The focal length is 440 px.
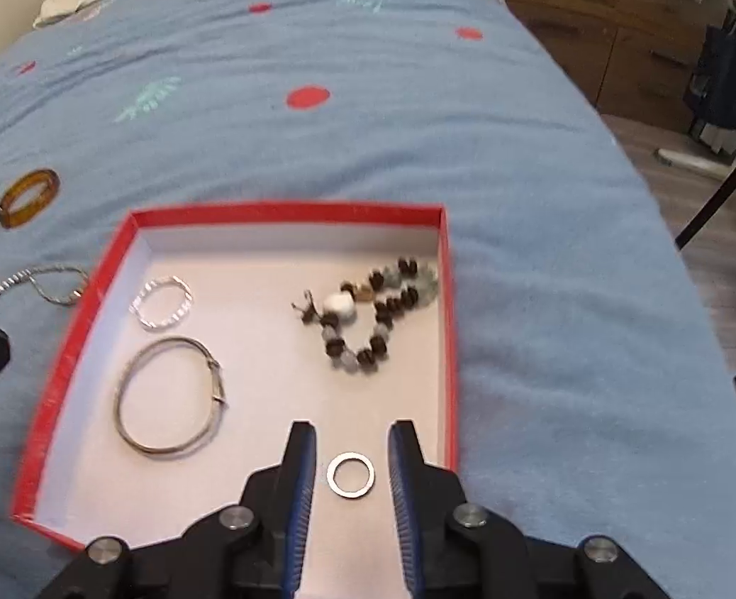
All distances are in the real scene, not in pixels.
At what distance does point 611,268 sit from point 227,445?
0.873ft

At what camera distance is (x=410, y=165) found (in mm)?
322

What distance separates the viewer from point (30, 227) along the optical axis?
0.987 ft

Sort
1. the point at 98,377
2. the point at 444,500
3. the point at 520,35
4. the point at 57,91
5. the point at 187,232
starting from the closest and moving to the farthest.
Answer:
the point at 444,500, the point at 98,377, the point at 187,232, the point at 57,91, the point at 520,35

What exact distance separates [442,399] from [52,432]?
0.204 m

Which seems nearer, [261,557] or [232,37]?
[261,557]

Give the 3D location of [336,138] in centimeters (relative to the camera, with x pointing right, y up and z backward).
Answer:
(-2.6, 13.6, -35.0)

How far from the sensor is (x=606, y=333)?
234 millimetres

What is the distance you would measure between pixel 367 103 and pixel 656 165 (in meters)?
1.301

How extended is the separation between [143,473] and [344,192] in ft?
0.734

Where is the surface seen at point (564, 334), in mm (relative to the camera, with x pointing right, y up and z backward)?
(113, -19, -231)

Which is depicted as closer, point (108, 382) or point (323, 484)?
point (323, 484)

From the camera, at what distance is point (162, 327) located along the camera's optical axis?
0.243 metres

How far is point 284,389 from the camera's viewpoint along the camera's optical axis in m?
0.219

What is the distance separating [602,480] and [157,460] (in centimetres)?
22.7

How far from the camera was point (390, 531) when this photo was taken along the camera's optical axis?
174 millimetres

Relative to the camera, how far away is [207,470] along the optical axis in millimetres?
193

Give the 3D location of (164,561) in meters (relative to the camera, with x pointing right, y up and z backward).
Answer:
(-0.038, -0.049, -0.065)

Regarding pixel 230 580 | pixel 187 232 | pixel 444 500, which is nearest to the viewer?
pixel 230 580

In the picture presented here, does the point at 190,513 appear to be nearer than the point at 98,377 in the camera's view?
Yes

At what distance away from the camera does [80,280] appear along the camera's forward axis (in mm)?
263

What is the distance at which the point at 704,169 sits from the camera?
1181 millimetres

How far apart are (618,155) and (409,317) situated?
1.023 feet
